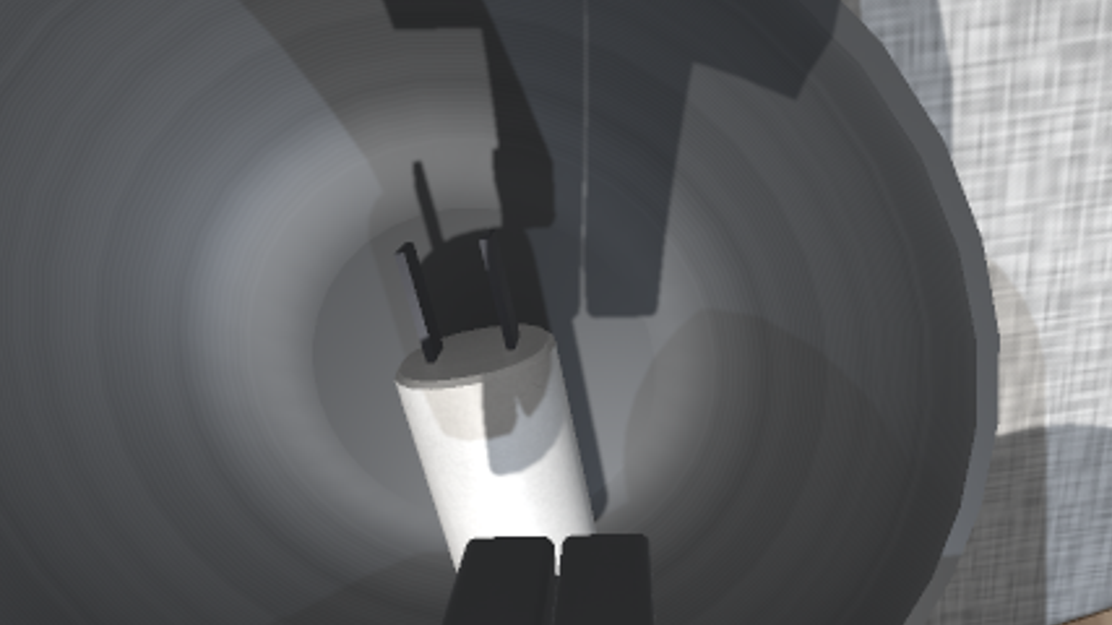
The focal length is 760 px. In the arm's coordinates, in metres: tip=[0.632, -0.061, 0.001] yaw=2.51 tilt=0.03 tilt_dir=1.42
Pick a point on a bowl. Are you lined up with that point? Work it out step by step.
Bowl: at (235, 324)
Going straight down, the gripper lands at: (568, 489)
Offset right in the picture ≈ -0.056 m
Offset up in the picture ≈ 0.024 m
Picture right, in the arm's axes = (cos(yaw), sin(yaw)) = (cos(2.51), sin(2.51)) = (-0.807, 0.590)
Picture up, in the arm's axes = (-sin(yaw), cos(yaw)) = (-0.590, -0.807)
Move = offset right * picture right + offset up * picture up = -0.056 * (-0.807, 0.590) + 0.024 * (-0.590, -0.807) = (0.031, -0.052) m
Goal = tip + move = (0.632, -0.061) + (0.031, -0.052) = (0.663, -0.113) m
Length of the move = sqrt(0.031^2 + (-0.052)^2) = 0.061 m
Lined up (within 0.02 m)? 0.061 >= 0.02, so no
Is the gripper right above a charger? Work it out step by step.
Charger: at (490, 420)
Going straight down, the gripper lands at: (568, 489)
Offset right in the picture ≈ -0.010 m
Offset up in the picture ≈ 0.016 m
Picture right, in the arm's axes = (cos(yaw), sin(yaw)) = (cos(2.51), sin(2.51)) = (-0.807, 0.590)
Picture up, in the arm's axes = (-sin(yaw), cos(yaw)) = (-0.590, -0.807)
Move = offset right * picture right + offset up * picture up = -0.010 * (-0.807, 0.590) + 0.016 * (-0.590, -0.807) = (-0.001, -0.019) m
Goal = tip + move = (0.632, -0.061) + (-0.001, -0.019) = (0.631, -0.080) m
Length of the move = sqrt((-0.001)^2 + (-0.019)^2) = 0.019 m
Lined up (within 0.02 m)? 0.019 < 0.02, so yes
